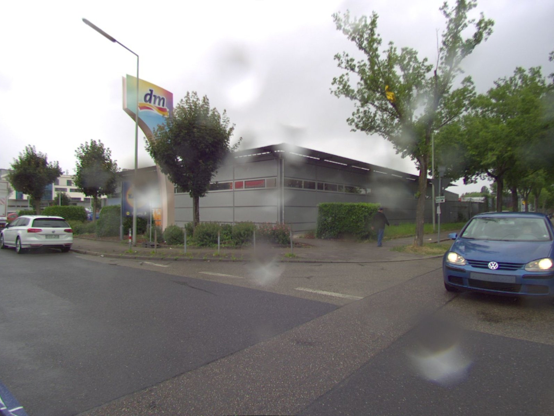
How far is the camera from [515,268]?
539 cm

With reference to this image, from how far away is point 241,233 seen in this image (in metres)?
14.1

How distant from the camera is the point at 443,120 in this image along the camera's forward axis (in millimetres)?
14283

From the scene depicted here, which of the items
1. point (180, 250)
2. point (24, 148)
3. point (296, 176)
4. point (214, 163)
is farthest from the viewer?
point (24, 148)

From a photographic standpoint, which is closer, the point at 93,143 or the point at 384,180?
the point at 93,143

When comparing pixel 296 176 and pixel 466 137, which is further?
pixel 466 137

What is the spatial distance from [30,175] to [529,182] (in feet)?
204

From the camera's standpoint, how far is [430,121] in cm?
1342

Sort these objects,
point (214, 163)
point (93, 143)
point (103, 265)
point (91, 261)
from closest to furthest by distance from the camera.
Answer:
point (103, 265), point (91, 261), point (214, 163), point (93, 143)

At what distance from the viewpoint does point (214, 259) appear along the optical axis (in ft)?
35.8

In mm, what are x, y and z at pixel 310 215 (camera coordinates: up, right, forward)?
(-475, 2160, 22564)

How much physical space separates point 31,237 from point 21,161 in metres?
22.6

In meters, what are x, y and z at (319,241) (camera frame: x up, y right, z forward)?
(-1.46, 1.88, 15.66)

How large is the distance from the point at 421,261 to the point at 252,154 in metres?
12.9

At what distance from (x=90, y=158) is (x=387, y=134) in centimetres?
1948

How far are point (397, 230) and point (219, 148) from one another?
35.9 ft

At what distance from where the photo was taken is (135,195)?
49.2 ft

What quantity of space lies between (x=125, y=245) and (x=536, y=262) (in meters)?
15.1

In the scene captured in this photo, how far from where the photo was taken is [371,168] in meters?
28.5

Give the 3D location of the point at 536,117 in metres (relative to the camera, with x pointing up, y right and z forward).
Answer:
(6.05, 17.75, 24.46)

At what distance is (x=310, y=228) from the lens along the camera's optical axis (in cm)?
1994

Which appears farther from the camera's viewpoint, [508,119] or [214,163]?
[508,119]

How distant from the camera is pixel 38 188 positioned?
99.3 feet
